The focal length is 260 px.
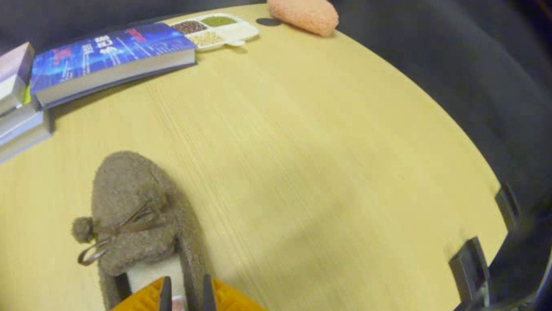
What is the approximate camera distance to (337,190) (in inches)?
12.58

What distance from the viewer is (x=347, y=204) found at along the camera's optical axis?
31.0cm

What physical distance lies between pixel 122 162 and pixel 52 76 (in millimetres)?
264

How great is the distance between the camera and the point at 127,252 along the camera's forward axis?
0.16 metres

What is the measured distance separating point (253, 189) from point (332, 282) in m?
0.15

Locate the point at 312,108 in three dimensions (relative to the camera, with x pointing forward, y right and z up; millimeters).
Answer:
(407, 59, 83)

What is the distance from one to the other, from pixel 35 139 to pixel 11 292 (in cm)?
27.5

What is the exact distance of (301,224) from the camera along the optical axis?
284mm

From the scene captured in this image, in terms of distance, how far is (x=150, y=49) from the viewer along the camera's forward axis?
0.39m

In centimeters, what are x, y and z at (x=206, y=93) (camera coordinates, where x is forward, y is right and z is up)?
(39.6, -10.3, 11.3)

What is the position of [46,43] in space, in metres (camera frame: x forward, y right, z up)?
(0.500, -0.624, 0.425)

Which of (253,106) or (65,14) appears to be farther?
(65,14)

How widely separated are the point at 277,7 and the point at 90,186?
60.4cm

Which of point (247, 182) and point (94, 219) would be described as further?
point (247, 182)

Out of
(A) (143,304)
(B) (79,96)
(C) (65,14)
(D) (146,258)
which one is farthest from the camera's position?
(C) (65,14)

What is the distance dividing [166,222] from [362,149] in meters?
0.29

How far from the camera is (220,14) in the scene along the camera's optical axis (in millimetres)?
602

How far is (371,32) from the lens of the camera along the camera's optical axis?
0.91 m

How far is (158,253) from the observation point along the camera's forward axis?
0.17 m

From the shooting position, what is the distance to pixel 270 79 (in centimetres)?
43.9

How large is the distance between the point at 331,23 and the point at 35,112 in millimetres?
635

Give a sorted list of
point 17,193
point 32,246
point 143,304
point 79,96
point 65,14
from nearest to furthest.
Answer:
point 143,304, point 32,246, point 17,193, point 79,96, point 65,14

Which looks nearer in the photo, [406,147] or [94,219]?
[94,219]
